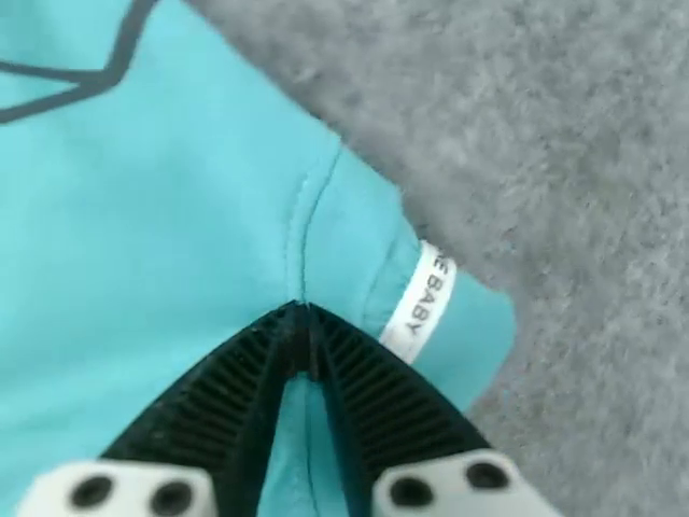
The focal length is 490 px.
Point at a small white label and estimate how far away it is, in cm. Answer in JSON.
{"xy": [420, 303], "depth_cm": 12.5}
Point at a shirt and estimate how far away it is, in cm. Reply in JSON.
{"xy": [162, 215], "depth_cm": 11.3}
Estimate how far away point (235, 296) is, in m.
0.120
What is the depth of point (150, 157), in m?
0.110
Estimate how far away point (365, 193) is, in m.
0.120
